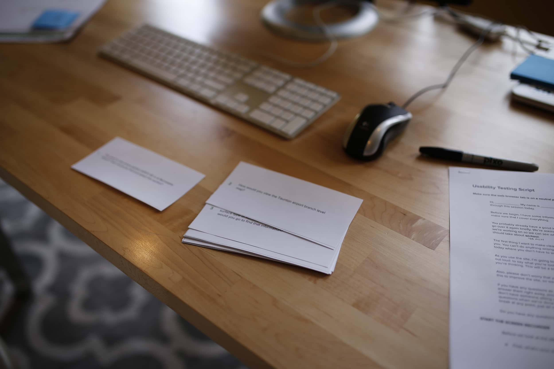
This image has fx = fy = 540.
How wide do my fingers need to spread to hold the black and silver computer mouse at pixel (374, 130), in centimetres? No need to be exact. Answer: 5cm
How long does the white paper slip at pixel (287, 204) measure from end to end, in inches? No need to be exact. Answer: 6in
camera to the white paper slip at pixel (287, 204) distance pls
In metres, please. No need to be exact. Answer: 0.60m
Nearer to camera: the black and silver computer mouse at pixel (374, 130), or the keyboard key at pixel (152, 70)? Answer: the black and silver computer mouse
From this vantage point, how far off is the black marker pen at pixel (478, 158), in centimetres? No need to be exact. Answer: 63cm
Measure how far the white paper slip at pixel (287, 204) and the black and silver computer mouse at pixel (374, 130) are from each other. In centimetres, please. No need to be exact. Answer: 14cm
